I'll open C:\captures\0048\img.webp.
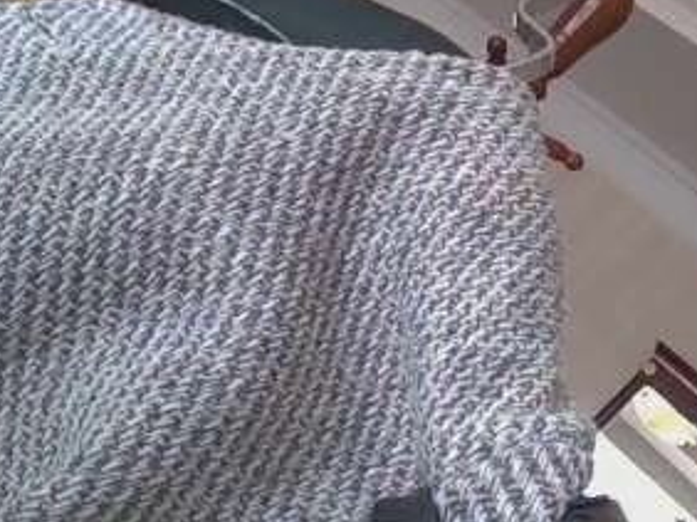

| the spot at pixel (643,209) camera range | 3.91 metres |
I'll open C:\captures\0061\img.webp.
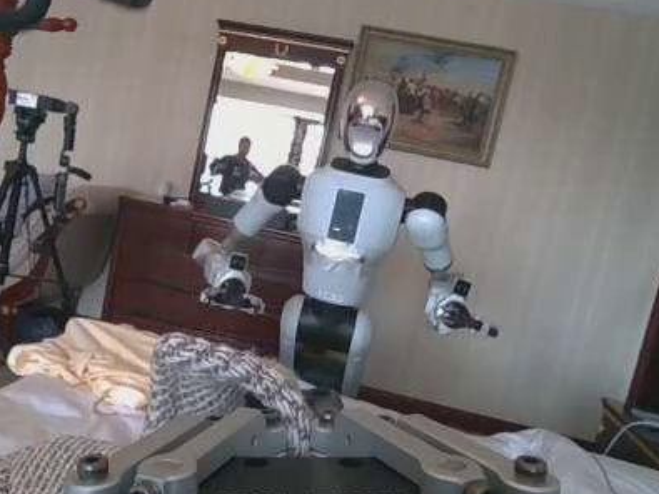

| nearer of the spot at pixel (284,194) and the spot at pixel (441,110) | the spot at pixel (284,194) |
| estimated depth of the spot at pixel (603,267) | 3.55 metres |
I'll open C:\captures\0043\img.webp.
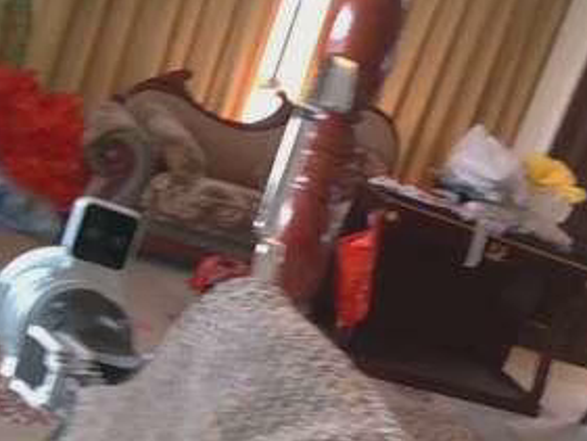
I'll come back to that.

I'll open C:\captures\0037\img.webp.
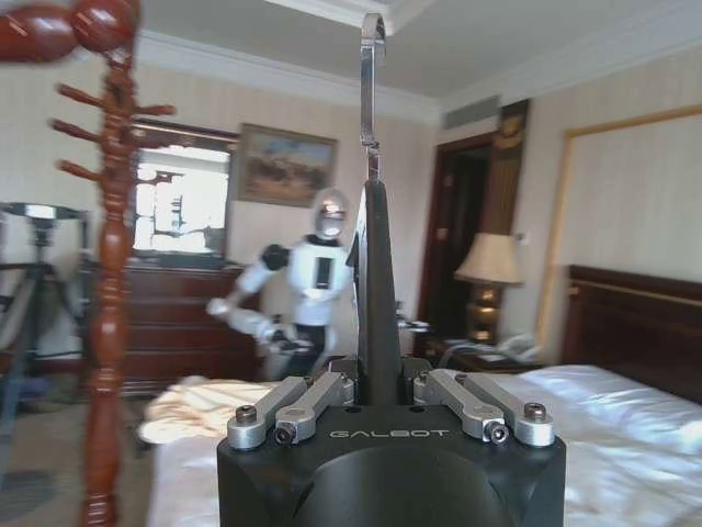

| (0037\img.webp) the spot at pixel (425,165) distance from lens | 4.07 metres |
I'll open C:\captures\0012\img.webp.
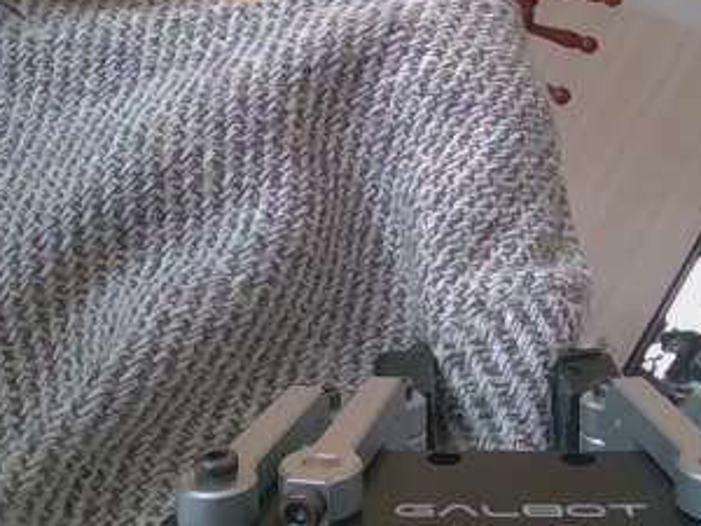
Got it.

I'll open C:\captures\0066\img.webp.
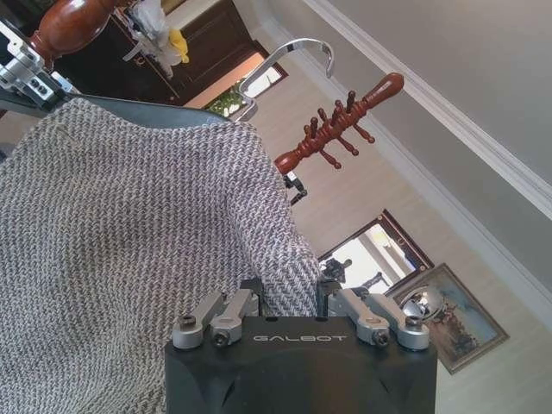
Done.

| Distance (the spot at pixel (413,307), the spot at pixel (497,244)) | 2.19 metres |
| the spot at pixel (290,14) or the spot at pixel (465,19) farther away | the spot at pixel (290,14) |
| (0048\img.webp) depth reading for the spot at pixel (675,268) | 3.76 metres |
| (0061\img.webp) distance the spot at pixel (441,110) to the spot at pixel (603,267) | 1.17 metres |
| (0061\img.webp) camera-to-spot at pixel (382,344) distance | 3.67 metres |
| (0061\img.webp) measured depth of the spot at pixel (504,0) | 3.49 metres |
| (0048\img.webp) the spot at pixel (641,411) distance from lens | 3.52 metres |
